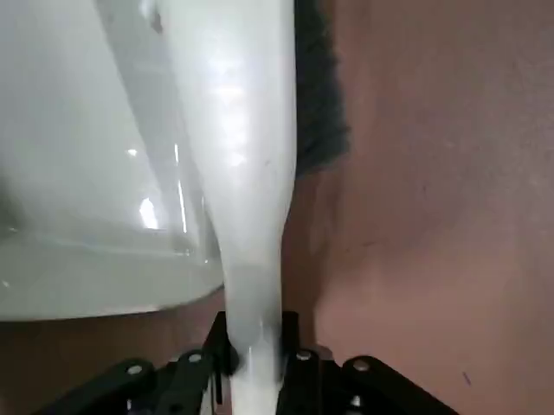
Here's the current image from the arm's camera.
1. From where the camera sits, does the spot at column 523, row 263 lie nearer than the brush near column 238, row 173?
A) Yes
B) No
B
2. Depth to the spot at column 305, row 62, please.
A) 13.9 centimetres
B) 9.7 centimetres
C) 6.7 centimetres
A
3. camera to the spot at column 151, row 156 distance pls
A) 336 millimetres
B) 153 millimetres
B
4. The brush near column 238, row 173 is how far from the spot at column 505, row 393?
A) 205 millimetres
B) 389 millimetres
A
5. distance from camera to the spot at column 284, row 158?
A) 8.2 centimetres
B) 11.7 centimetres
B
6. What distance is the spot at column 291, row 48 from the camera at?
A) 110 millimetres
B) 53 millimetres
A
